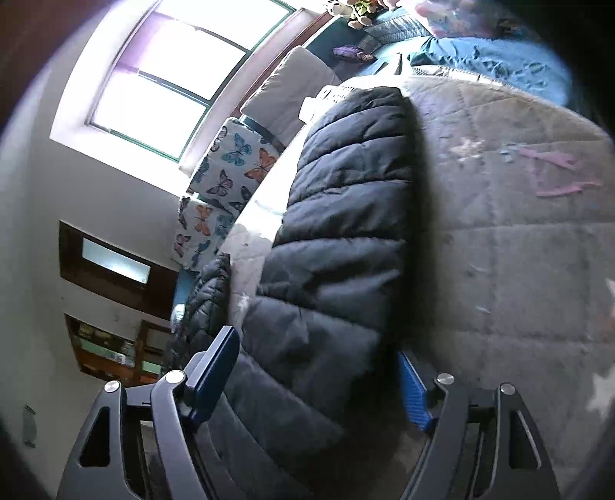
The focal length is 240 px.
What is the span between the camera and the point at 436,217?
0.501 feet

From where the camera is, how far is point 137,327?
279.2 cm

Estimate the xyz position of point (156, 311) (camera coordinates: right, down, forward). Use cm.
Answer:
(-216.9, 59.6, 284.3)

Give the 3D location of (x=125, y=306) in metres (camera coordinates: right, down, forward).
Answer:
(-2.551, 0.514, 2.554)

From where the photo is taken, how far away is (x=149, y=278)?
2.570 metres

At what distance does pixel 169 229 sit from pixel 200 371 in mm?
2477

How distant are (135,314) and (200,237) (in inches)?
76.04

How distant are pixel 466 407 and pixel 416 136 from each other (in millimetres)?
224

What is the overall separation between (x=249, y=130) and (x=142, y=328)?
3.001 metres

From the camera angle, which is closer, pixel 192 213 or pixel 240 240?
pixel 240 240

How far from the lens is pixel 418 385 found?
0.079 metres

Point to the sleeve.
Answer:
(338, 239)

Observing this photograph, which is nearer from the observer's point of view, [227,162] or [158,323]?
[227,162]

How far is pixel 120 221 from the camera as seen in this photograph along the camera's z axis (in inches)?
71.98

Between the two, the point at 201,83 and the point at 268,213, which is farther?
the point at 201,83

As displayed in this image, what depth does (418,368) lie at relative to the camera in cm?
8.9

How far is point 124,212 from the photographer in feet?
5.899

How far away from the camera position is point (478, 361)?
0.328 feet
